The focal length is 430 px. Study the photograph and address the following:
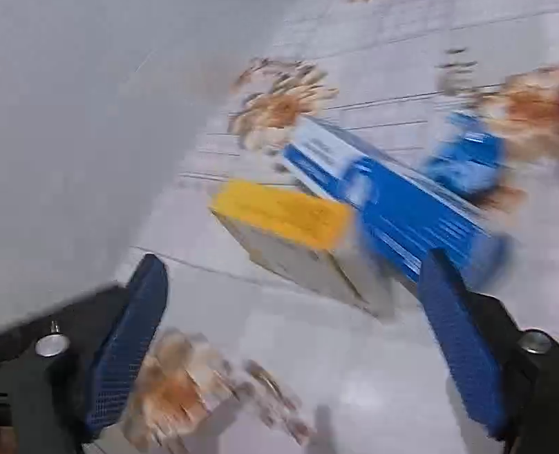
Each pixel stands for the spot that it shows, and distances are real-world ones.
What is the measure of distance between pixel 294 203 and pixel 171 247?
20.8 centimetres

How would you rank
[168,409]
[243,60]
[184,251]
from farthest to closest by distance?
1. [243,60]
2. [184,251]
3. [168,409]

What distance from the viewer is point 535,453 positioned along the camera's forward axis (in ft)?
0.16

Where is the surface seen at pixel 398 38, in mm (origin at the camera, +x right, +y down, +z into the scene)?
(132, -205, 422)

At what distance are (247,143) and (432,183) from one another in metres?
0.25

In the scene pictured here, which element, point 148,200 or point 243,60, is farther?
point 243,60

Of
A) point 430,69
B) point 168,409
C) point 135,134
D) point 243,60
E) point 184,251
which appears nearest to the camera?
point 168,409

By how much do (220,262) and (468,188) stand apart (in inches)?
8.74

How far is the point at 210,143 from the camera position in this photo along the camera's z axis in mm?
489

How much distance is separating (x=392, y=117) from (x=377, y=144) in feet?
0.10

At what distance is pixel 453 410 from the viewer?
7.95 inches

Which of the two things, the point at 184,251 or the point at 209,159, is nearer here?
the point at 184,251

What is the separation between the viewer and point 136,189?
18.89 inches

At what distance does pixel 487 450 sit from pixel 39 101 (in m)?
0.47

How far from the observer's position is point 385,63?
1.345ft

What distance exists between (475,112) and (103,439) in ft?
1.38

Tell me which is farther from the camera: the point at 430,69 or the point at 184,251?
the point at 184,251

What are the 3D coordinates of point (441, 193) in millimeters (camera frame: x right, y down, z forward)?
(96, -18, 238)

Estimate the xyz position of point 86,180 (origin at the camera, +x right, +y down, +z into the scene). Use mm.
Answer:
(-213, -45, 432)

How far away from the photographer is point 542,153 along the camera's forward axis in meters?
0.25

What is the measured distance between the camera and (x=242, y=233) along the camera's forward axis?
0.964 ft

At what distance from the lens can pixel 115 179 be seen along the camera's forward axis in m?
0.46

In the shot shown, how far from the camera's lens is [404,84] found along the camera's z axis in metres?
0.37
